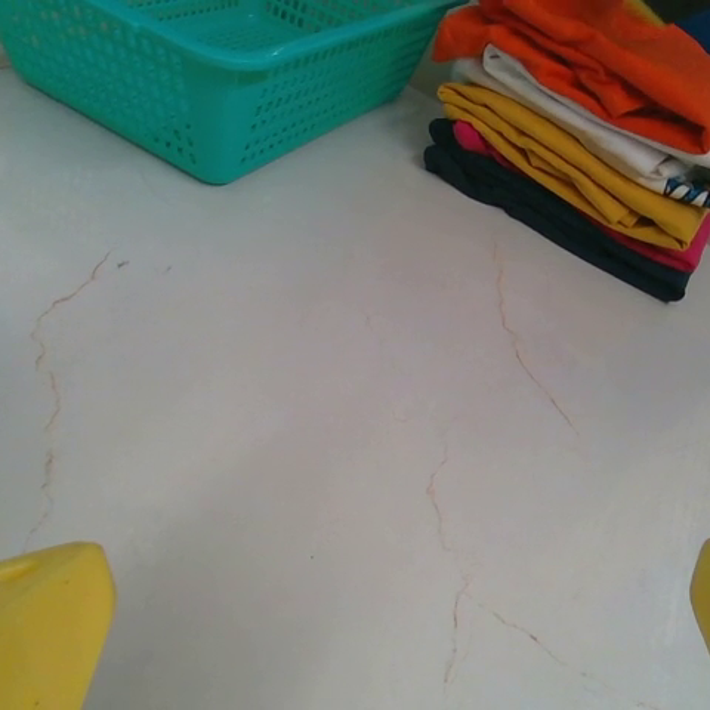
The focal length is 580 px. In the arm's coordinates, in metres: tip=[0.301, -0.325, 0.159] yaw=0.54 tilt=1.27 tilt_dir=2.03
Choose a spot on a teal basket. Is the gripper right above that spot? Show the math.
Teal basket: at (215, 104)
Going straight down, the gripper lands: below the picture
Gap right in the picture ≈ -0.093 m
Gap up in the picture ≈ 0.297 m
Picture right, in the arm's axes = (cos(yaw), sin(yaw)) = (cos(0.54), sin(0.54)) = (0.858, 0.514)
Picture up, in the arm's axes = (-sin(yaw), cos(yaw)) = (-0.514, 0.858)
Move = gap right * picture right + gap up * picture up = -0.093 * (0.858, 0.514) + 0.297 * (-0.514, 0.858) = (-0.232, 0.207) m
Goal = tip + move = (0.301, -0.325) + (-0.232, 0.207) = (0.069, -0.118) m
Distance to move = sqrt((-0.232)^2 + 0.207^2) = 0.311 m
Lined up (within 0.02 m)? 0.311 >= 0.02, so no
